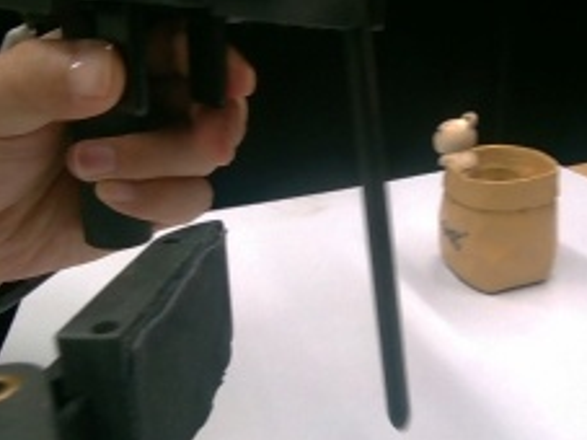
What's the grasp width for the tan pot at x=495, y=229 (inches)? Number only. 2.8
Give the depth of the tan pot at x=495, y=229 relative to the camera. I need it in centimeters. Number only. 34.5
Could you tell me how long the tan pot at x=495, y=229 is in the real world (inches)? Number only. 4.0
